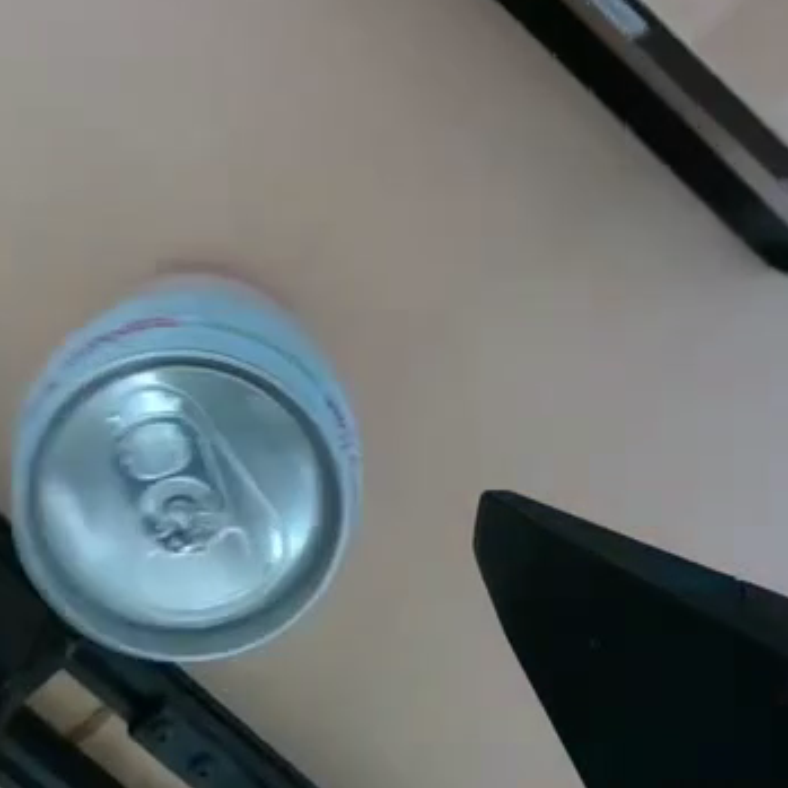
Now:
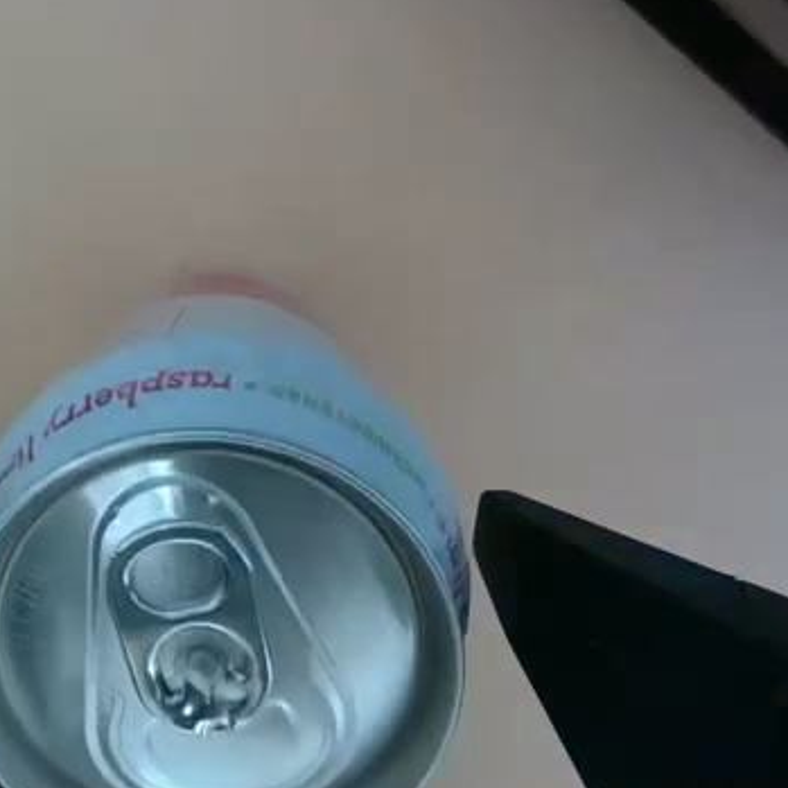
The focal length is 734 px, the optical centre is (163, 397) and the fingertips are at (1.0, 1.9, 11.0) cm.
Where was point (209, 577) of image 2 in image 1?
[181, 448]
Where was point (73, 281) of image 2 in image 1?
[84, 259]
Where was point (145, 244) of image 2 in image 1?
[142, 235]
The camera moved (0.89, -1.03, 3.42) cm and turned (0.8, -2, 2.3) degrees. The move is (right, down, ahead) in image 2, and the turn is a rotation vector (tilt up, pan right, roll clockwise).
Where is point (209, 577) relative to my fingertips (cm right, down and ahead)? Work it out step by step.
Match in image 1: (181, 448)
Lens distortion: small
Without the rotation = (181, 448) rotated by (-0.8, 2, -2.3) degrees = (209, 457)
Shift in y = 457 - 577 = -120 px
Pixels from centre = 457 - 397 = 60 px
Depth = (focal length * move down - pixels from centre * move ahead) / shift = (734 * (-1.03) - 60 * 3.42) / (-120) = (-756.02 - 205.2) / (-120) = -961.22 / (-120) = 8.0 cm
Right of the camera = (x - centre x) * depth / focal length = (209 - 163) * 8.0 / 734 = 0.5 cm
Down from the camera = (y - centre y) * depth / focal length = (577 - 397) * 8.0 / 734 = 2.0 cm
From the fingertips = (right, down, depth) - fingertips = (0.5, 2.0, 8.0) - (1.0, 1.9, 11.0) = (-0.5, 0.1, -3.0) cm
Between the fingers? maybe
